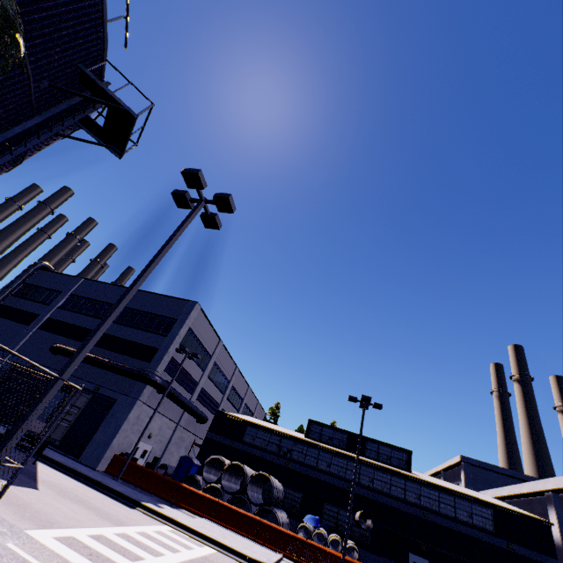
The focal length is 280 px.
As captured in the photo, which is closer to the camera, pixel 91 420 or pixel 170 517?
pixel 170 517

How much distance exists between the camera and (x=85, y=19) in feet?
27.1

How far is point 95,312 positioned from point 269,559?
89.8 feet

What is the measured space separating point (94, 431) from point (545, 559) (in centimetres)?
3558

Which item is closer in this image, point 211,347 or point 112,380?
point 112,380

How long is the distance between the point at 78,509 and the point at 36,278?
113 feet

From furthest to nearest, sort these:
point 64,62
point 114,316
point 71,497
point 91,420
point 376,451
point 376,451 → point 91,420 → point 71,497 → point 64,62 → point 114,316

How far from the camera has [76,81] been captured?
9.37 metres

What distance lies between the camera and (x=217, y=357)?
116 ft

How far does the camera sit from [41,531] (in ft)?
25.4

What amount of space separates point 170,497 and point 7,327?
1045 inches

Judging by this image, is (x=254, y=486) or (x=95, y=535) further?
(x=254, y=486)

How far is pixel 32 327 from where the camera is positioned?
29.6 metres

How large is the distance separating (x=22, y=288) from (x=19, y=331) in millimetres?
7353

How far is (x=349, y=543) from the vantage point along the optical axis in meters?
18.8

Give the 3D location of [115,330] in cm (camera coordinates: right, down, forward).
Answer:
(-1658, 488, 2814)

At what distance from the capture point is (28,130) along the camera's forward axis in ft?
29.7

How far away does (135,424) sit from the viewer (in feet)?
76.6

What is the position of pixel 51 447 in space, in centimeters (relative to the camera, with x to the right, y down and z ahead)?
(-1779, 1282, 2177)

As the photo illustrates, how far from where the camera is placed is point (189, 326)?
2848 cm

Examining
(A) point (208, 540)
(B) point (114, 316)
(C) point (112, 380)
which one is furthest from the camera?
(C) point (112, 380)

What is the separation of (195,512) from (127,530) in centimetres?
934

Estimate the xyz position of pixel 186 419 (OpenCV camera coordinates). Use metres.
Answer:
(-10.24, 14.76, 30.19)
